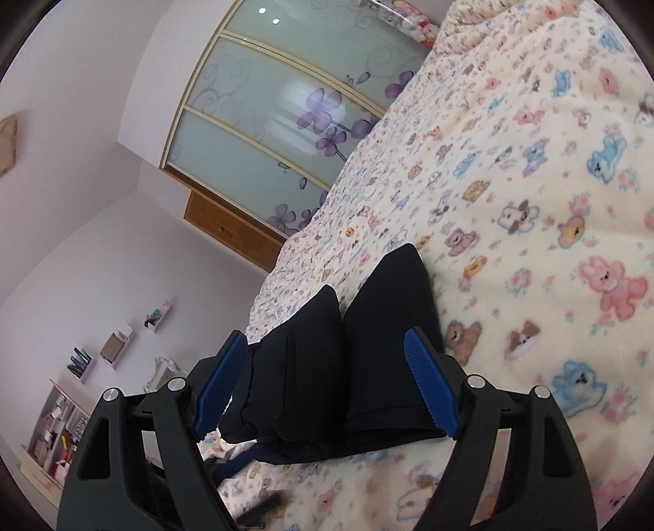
the surface at (149, 336) further from lens than the surface at (280, 52)
Answer:
Yes
Say the depth of the surface at (180, 371).
Answer:
The camera is 200 cm from the surface at (180, 371).
the depth at the surface at (488, 403)?
Answer:
6 cm or so.
What's the distance to the surface at (353, 264) from the camera position?
Answer:
47 cm from the camera.
How far is the surface at (253, 284) from me, looking through this camera?
Answer:
It's roughly 361 cm from the lens.
Work out how far the surface at (293, 123) is from the camera's viewpoint.
Answer:
I'd estimate 201 cm.
